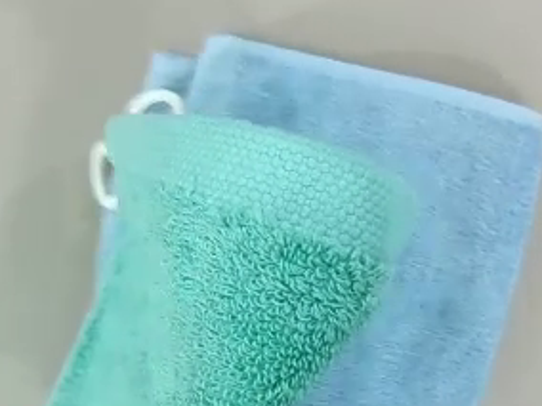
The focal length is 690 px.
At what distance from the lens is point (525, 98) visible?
0.31m

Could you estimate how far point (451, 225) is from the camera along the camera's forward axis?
0.29 m

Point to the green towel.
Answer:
(239,273)

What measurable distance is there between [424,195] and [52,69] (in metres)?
0.17

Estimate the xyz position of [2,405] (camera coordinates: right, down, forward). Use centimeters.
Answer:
(-13.6, 10.1, 32.3)

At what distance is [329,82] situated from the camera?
0.29 m

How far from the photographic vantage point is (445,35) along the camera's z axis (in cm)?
30.5

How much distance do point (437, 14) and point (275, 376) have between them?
222mm

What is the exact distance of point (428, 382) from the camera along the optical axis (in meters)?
0.30

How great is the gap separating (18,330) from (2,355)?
1.6 centimetres

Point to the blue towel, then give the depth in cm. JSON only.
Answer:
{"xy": [449, 254], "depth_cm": 29.3}

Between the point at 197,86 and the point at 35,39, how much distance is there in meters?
0.08

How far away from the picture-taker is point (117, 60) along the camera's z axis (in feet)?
1.00

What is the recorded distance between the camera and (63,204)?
1.020 ft

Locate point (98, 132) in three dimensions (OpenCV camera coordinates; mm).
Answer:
(-77, -33, 307)

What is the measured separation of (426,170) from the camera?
0.29 m
